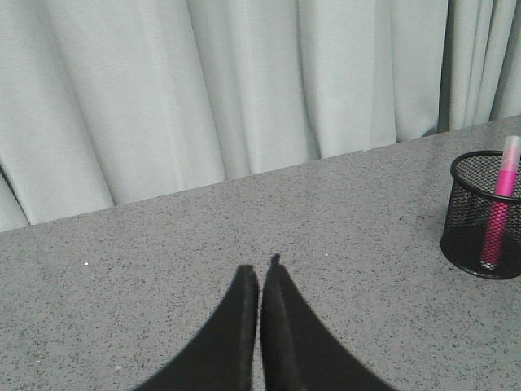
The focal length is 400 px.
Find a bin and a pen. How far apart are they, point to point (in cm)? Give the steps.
Bin: pixel (474, 236), depth ≈ 38.2 cm
Pen: pixel (498, 204), depth ≈ 34.7 cm
Offset across the image ≈ 3.2 cm
Depth offset = 38.2 - 34.7 = 3.5 cm
Total distance = √(offset across the image² + depth offset²) = √(3.2² + 3.5²) = 4.7 cm
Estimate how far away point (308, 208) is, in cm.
51.2
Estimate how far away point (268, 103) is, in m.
0.55
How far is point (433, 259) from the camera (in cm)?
41.9
